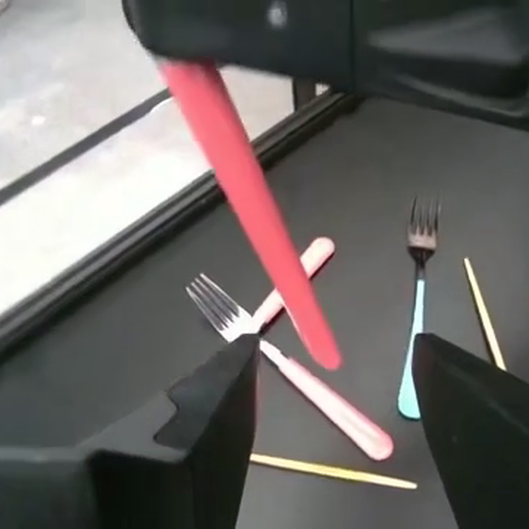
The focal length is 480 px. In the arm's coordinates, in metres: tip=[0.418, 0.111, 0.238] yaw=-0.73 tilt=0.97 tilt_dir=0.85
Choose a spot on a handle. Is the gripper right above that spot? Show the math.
Handle: at (366, 434)
Going straight down, the gripper lands at: (315, 518)
Gap right in the picture: about 0.035 m
Gap up in the picture: about 0.050 m
Picture right, in the arm's axes = (cos(yaw), sin(yaw)) = (cos(-0.73), sin(-0.73)) = (0.745, -0.667)
Picture up, in the arm's axes = (-sin(yaw), cos(yaw)) = (0.667, 0.745)
Move = gap right * picture right + gap up * picture up = 0.035 * (0.745, -0.667) + 0.050 * (0.667, 0.745) = (0.059, 0.014) m
Goal = tip + move = (0.418, 0.111) + (0.059, 0.014) = (0.477, 0.125) m
Distance to move = sqrt(0.059^2 + 0.014^2) = 0.061 m
Lined up (within 0.02 m)? 0.061 >= 0.02, so no
